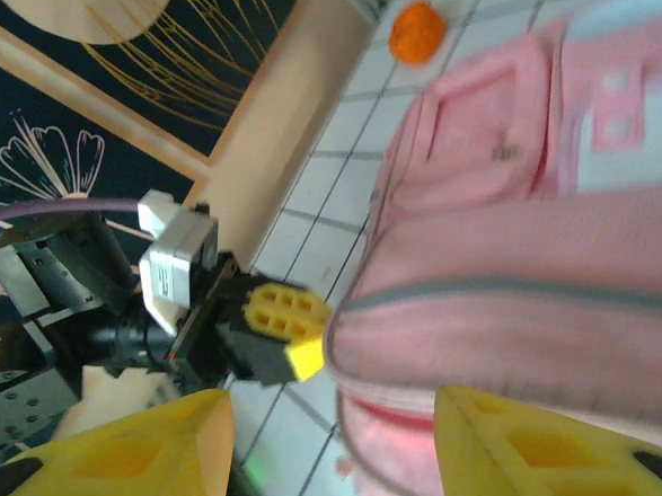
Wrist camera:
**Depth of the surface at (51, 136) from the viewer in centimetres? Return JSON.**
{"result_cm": 57.9}

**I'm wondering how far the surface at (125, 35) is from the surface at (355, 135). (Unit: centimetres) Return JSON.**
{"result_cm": 34.8}

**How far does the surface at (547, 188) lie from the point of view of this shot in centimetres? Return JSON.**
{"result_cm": 27.5}

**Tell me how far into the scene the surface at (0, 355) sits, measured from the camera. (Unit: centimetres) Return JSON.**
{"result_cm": 28.5}

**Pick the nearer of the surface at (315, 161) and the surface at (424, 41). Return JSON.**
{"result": "surface at (424, 41)"}

